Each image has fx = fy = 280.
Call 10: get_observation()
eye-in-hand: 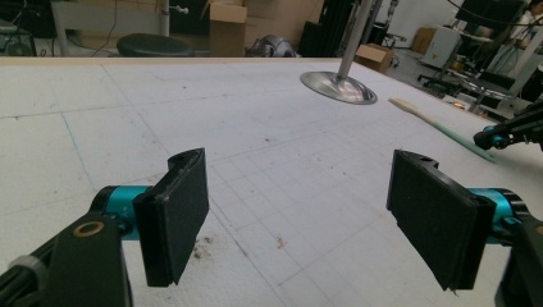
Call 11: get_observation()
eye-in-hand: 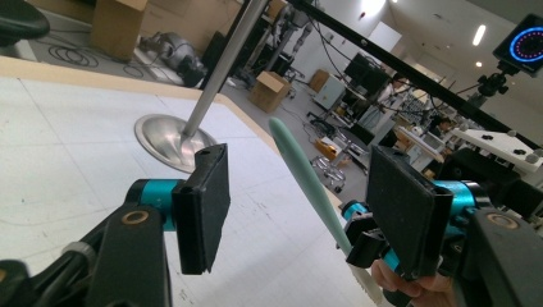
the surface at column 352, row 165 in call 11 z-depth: 337 centimeters
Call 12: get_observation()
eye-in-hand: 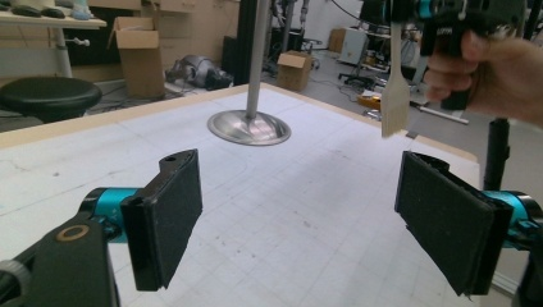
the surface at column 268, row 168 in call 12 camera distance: 39 centimeters
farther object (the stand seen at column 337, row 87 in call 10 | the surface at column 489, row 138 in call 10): the stand seen at column 337, row 87 in call 10
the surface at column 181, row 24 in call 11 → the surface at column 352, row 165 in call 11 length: 243 centimeters
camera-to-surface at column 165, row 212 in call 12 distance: 7 centimeters
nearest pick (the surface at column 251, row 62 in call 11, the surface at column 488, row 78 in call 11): the surface at column 488, row 78 in call 11
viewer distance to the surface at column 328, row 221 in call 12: 31 centimeters
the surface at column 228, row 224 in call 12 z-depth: 28 centimeters
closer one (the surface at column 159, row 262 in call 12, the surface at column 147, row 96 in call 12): the surface at column 159, row 262 in call 12
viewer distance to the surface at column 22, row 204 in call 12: 26 centimeters
